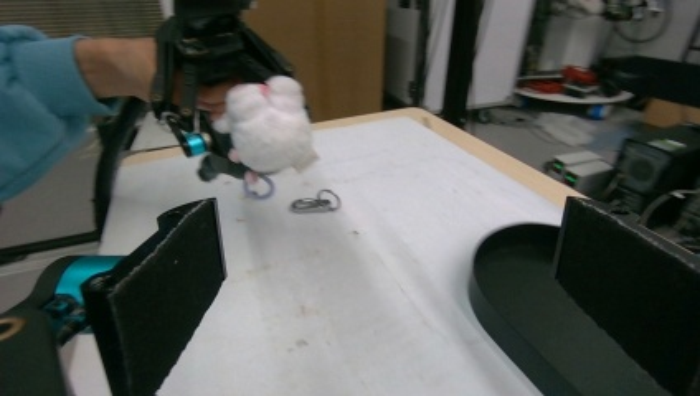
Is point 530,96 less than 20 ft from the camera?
Yes
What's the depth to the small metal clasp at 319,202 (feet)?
~1.4 ft
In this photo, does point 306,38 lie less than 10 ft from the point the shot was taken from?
Yes
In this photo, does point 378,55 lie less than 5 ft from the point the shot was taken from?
No
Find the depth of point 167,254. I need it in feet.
~0.2 ft
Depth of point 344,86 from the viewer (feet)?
~6.6 ft
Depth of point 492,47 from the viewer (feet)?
~7.4 ft
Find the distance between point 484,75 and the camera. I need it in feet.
~7.7 ft
